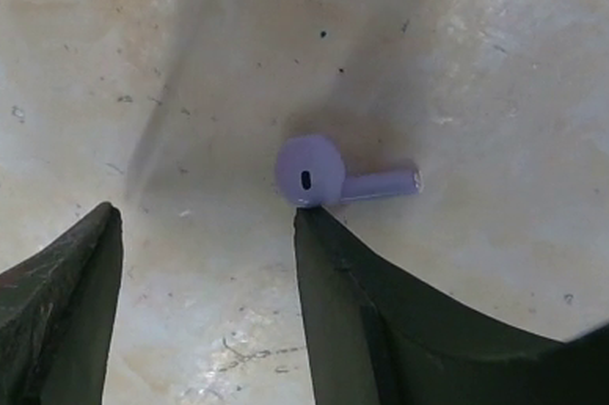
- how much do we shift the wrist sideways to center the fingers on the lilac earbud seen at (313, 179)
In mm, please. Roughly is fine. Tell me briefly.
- It's 24 millimetres right.
